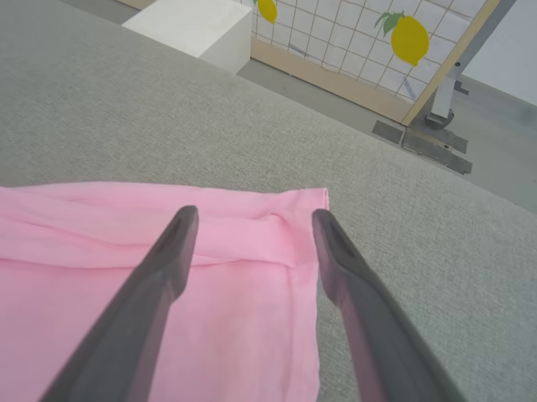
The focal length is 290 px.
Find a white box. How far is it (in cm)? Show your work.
Position in the image: (197, 18)
Edges: (154, 2), (250, 44)
Apparent size = sqrt((250 - 154)^2 + (44 - 2)^2) = 105 px
True size ≈ 26.4 cm
Depth = focal length * true size / apparent size = 290 * 26.4 / 105 = 72.9 cm
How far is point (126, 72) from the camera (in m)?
0.28
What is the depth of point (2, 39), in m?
0.30
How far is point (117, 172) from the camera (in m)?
0.22
